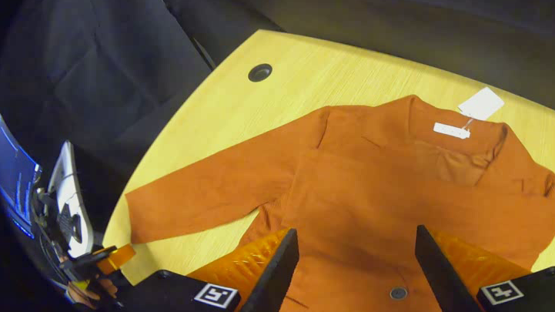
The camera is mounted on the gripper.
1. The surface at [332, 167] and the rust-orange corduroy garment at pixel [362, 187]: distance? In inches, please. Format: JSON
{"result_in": 2.2}
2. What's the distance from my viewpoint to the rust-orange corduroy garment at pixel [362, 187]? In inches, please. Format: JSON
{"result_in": 12.3}
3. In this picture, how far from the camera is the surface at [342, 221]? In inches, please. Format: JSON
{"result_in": 12.0}
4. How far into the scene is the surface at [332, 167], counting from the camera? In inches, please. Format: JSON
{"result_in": 13.6}
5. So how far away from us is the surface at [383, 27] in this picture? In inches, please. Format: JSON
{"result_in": 13.1}
